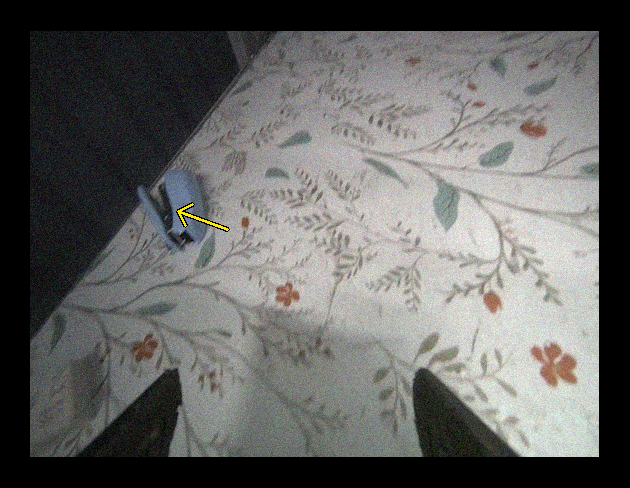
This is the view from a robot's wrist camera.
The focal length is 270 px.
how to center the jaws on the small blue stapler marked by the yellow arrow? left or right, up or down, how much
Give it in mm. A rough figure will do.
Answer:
left: 80, up: 16
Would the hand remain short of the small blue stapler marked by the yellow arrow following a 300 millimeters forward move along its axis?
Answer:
No.
